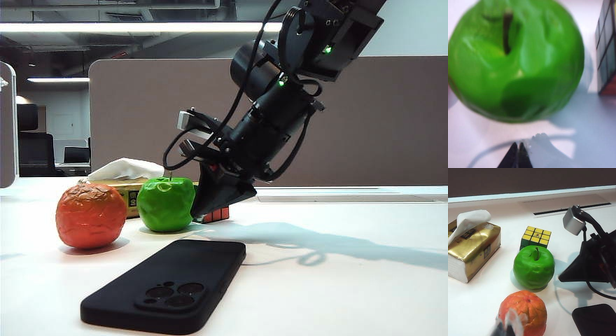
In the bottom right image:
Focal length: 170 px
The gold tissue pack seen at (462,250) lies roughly 24.5 cm from the fingertips.
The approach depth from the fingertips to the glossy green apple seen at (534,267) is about 18.9 cm.
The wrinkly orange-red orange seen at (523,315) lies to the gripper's right.
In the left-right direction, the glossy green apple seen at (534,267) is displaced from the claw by 3.0 cm to the right.
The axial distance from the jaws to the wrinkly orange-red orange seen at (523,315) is 9.7 cm.
